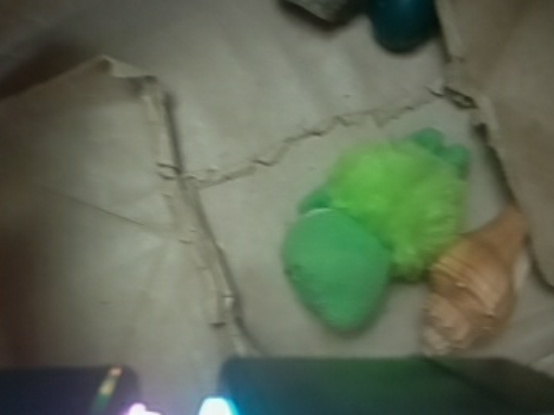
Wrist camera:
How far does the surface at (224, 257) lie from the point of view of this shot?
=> 19.8 centimeters.
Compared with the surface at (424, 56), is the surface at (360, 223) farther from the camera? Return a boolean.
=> False
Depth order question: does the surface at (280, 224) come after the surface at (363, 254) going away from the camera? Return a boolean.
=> True
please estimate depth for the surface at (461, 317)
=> 17.6 centimeters.
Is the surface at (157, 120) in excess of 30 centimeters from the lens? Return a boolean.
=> False
